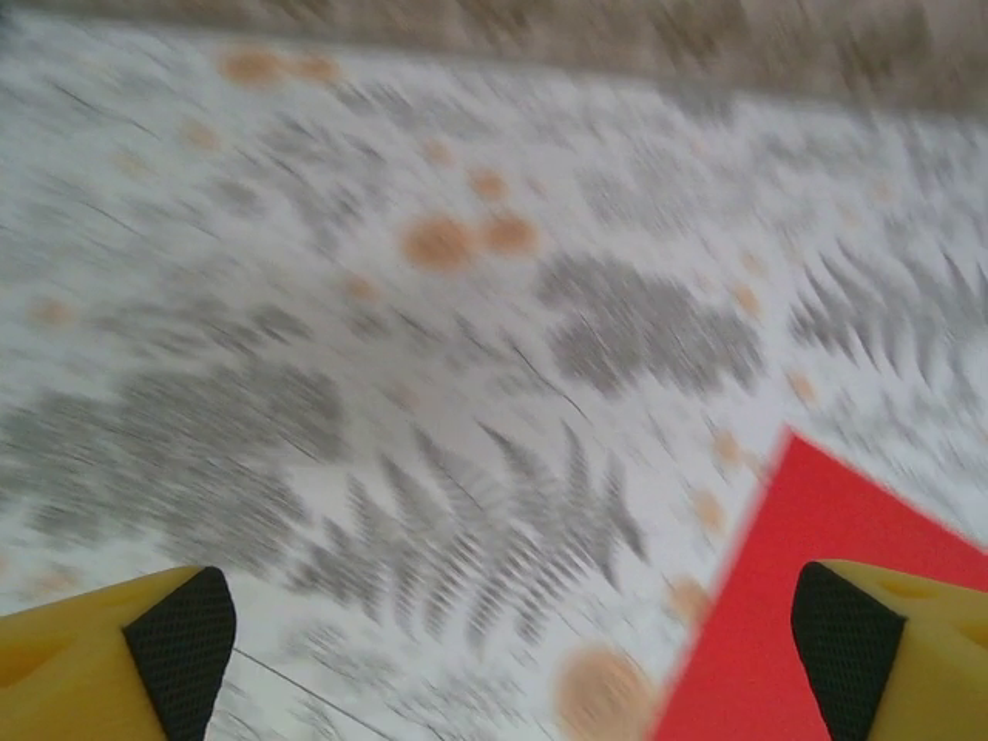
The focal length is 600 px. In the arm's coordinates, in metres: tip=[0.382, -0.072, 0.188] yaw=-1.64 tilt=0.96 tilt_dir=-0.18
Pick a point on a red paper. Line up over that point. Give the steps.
Red paper: pixel (743, 690)
Going straight down, the gripper lands at: (448, 657)
Gap right in the picture ≈ 0.125 m
Gap up in the picture ≈ -0.014 m
Picture right, in the arm's axes = (cos(yaw), sin(yaw)) = (cos(-1.64), sin(-1.64)) = (-0.069, -0.998)
Picture up, in the arm's axes = (-sin(yaw), cos(yaw)) = (0.998, -0.069)
Move = gap right × picture right + gap up × picture up = 0.125 × (-0.069, -0.998) + (-0.014) × (0.998, -0.069) = (-0.023, -0.124) m
Target = tip + move = (0.382, -0.072) + (-0.023, -0.124) = (0.359, -0.196) m
Length of the move = √((-0.023)² + (-0.124)²) = 0.126 m
Lined up to begin with (within 0.02 m)? 0.126 ≥ 0.02, so no
